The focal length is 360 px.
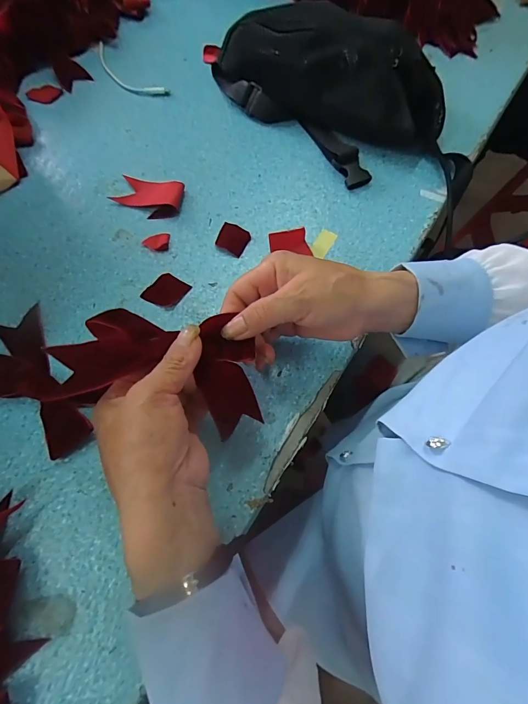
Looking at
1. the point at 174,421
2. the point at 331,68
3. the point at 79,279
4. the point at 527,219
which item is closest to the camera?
the point at 174,421

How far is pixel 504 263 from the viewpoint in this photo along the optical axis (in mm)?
280

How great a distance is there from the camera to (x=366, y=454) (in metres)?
0.266

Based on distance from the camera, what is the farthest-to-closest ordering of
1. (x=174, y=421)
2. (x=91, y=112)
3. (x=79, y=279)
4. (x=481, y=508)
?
1. (x=91, y=112)
2. (x=79, y=279)
3. (x=174, y=421)
4. (x=481, y=508)

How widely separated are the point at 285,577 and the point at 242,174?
1.399ft

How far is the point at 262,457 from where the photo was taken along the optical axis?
11.30 inches

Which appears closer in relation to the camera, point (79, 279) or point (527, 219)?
point (79, 279)

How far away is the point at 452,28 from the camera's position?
51.4cm

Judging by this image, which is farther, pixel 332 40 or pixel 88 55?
pixel 88 55

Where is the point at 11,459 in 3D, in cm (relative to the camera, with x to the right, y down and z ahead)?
(-19.9, 8.4, 28.6)

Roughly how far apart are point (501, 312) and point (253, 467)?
226mm

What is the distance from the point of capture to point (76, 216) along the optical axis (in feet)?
1.259

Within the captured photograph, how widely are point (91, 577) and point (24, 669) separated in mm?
61

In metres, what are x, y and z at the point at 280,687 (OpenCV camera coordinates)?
(0.009, 0.176, 0.192)

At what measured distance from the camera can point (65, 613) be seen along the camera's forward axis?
0.804 feet

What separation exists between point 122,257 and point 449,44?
0.545 meters

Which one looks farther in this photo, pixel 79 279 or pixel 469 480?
pixel 79 279

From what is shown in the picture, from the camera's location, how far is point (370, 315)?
0.263 meters

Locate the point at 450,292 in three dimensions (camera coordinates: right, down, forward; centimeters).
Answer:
(13.9, -4.4, 27.2)

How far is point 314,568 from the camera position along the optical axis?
34.8 centimetres

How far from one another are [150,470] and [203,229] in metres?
0.267

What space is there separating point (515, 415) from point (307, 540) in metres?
0.265

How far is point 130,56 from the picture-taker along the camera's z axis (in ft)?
1.636
